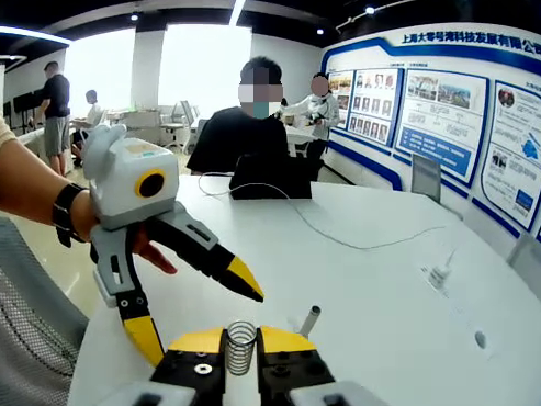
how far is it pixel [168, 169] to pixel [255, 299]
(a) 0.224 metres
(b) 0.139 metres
(b) 0.139 metres
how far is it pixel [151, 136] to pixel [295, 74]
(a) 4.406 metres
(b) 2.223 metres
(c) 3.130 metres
(c) 3.130 metres
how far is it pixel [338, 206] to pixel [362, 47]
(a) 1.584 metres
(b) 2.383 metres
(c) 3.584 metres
(c) 3.584 metres
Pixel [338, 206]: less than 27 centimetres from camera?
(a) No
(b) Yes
(a) No
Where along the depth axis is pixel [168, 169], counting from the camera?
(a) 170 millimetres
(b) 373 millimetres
(a) 170 millimetres
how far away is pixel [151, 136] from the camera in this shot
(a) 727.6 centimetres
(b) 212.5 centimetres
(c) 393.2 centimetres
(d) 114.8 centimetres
(c) 393.2 centimetres
